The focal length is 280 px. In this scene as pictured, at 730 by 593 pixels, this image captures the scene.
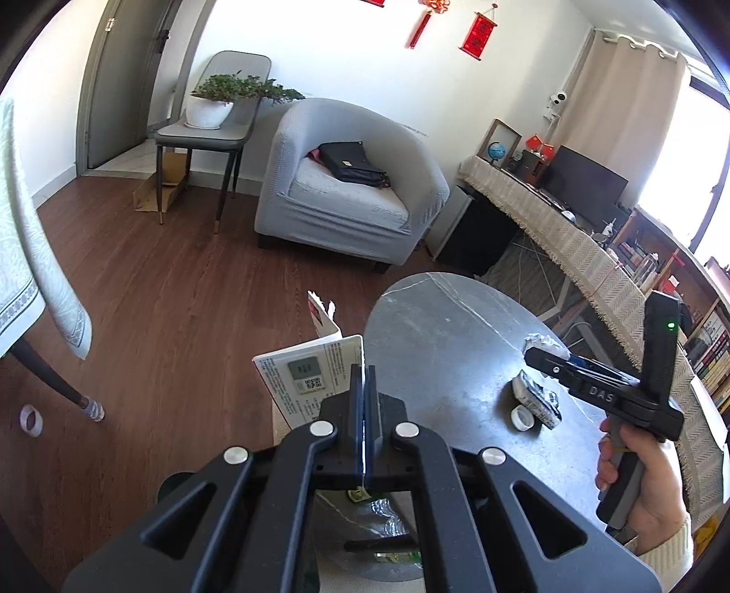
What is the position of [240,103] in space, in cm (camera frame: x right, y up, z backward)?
(-58.6, 95.6, -100.5)

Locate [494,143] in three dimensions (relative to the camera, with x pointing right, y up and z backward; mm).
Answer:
(825, 993, -1402)

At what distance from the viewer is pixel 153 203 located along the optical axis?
1.073m

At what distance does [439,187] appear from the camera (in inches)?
38.86

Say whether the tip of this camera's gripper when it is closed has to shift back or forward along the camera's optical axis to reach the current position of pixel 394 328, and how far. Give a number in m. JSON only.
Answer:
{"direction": "forward", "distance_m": 0.170}

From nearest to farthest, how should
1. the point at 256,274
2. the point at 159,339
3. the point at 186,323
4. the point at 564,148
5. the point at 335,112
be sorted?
1. the point at 159,339
2. the point at 186,323
3. the point at 256,274
4. the point at 335,112
5. the point at 564,148

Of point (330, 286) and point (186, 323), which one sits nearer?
point (186, 323)

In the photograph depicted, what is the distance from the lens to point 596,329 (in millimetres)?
939

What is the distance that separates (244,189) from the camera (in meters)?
1.440

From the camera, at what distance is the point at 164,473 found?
435 millimetres

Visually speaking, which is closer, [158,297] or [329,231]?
[158,297]

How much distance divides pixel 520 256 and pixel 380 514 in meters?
1.676

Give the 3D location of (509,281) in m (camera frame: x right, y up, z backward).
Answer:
(0.953, 0.134, -1.636)

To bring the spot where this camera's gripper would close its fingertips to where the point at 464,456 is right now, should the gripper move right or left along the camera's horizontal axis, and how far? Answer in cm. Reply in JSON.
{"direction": "right", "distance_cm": 3.0}

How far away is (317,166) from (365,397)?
1.207 meters

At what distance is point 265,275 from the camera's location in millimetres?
1050

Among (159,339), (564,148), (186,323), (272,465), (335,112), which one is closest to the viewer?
(272,465)

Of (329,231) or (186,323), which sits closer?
(186,323)

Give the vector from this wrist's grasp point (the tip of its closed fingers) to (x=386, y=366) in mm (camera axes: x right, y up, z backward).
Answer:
(23, -26, -128)

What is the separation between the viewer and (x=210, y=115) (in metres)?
0.850

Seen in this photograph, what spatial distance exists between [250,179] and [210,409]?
1.282 meters

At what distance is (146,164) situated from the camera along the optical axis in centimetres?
132.5

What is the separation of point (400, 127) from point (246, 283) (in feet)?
3.513

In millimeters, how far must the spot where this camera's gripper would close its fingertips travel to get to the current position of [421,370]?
156

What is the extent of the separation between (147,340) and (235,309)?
325mm

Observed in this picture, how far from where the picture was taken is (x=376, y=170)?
114.9cm

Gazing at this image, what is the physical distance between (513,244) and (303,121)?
4.850 feet
